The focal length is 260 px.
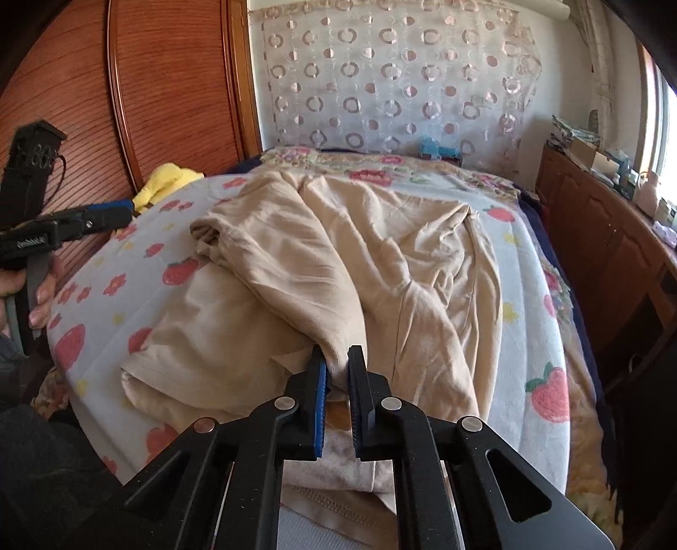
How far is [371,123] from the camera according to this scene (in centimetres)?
175.6

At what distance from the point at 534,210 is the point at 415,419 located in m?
1.308

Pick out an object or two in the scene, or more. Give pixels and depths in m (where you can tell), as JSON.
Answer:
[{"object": "beige garment", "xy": [339, 262], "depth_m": 0.197}, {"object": "wooden wardrobe", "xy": [169, 85]}]

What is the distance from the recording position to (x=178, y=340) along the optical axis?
6.47 inches

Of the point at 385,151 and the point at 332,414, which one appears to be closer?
the point at 332,414

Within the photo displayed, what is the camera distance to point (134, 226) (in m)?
0.387

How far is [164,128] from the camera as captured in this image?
77.3 centimetres

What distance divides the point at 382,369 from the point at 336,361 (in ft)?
0.177

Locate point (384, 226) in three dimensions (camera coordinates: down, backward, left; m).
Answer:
(-0.071, -0.286, -0.055)

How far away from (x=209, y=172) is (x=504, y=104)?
2.000m

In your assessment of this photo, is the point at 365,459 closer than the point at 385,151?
Yes

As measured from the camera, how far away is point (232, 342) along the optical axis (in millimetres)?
165

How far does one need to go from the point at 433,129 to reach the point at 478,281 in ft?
6.438

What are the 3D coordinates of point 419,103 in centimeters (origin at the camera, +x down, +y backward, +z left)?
(-139.6, -152.6, -62.6)

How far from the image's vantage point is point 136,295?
9.57 inches

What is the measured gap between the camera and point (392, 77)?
56.57 inches

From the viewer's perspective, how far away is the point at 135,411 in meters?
0.145

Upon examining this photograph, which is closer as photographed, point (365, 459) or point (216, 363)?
point (365, 459)
